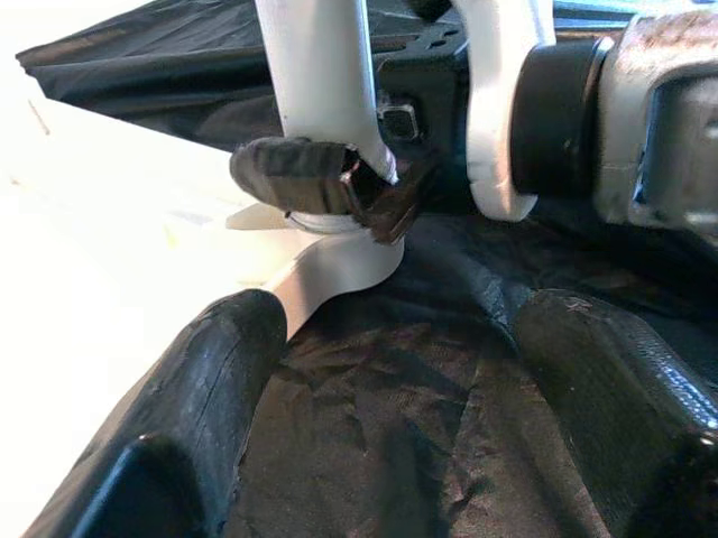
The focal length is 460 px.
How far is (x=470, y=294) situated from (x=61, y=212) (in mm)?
254

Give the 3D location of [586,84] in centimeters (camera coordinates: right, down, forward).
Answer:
(5.7, -4.8, 11.5)

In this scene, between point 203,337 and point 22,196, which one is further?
point 22,196

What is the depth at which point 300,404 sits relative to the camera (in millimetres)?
173

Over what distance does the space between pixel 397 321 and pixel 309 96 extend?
0.095m

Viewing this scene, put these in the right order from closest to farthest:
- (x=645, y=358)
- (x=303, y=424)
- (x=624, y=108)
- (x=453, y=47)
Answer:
(x=645, y=358) → (x=624, y=108) → (x=453, y=47) → (x=303, y=424)

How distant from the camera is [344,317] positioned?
0.200 m

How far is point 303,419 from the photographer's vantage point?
0.168m

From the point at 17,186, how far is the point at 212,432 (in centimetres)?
34.1

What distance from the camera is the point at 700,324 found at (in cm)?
17.3

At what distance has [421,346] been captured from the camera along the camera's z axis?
183 millimetres

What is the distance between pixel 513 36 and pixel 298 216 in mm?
106

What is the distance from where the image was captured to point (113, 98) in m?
0.379

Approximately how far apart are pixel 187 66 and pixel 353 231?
29.3 centimetres

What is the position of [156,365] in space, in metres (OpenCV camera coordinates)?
(-0.033, 0.015, 0.074)

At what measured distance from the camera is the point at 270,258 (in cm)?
19.4

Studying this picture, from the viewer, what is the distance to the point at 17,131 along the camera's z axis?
12.57 inches

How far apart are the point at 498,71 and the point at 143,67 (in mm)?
366

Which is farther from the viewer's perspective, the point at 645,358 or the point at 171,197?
the point at 171,197

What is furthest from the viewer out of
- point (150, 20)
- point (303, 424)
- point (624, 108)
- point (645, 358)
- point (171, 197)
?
point (150, 20)

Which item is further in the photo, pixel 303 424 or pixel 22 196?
pixel 22 196

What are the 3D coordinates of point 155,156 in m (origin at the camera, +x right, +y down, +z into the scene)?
(-0.129, -0.072, 0.283)

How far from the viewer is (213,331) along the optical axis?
0.075 metres
